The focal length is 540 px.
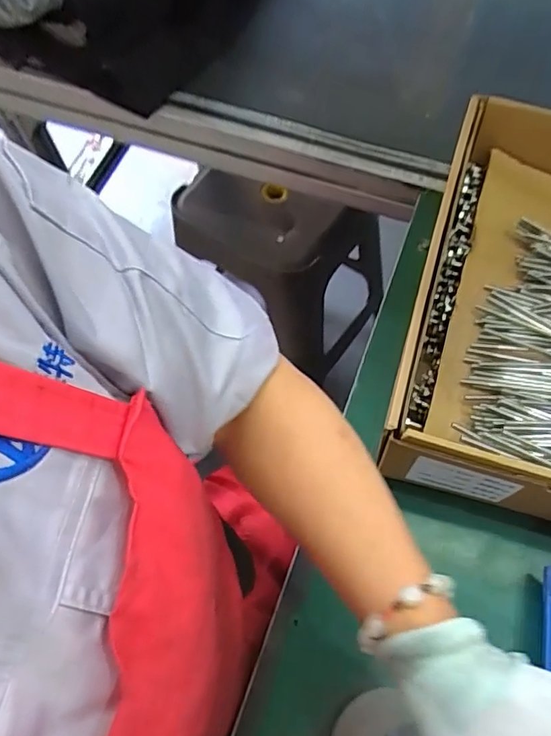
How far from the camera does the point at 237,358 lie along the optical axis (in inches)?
12.19

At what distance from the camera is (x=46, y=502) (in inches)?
7.91

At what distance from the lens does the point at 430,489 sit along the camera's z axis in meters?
0.44

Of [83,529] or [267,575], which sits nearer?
[83,529]

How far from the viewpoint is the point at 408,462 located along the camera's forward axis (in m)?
0.40

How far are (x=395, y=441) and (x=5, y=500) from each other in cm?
25.9

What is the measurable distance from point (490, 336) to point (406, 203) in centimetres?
24.4

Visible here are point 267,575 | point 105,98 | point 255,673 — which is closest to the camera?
point 255,673

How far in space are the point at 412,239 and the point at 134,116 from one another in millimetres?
369

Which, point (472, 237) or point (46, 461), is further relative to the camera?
point (472, 237)

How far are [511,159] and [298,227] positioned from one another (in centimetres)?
50.4

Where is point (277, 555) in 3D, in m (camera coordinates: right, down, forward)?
(0.003, 0.169, 0.464)

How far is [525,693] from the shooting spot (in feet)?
0.65

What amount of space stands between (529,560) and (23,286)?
1.366ft

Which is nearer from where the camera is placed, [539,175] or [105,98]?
[539,175]

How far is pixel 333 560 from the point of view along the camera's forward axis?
0.923 ft

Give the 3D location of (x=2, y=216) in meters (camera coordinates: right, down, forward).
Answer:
(-0.095, -0.051, 0.213)

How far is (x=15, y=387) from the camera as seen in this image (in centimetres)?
19.8

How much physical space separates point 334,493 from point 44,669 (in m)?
0.15

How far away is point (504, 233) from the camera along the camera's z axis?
519mm

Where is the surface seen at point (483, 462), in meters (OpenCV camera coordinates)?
(0.150, 0.068, 0.364)

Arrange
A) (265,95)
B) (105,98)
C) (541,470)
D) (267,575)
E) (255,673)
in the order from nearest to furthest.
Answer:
(541,470)
(255,673)
(267,575)
(105,98)
(265,95)

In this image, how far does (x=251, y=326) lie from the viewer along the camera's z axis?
32.5 cm
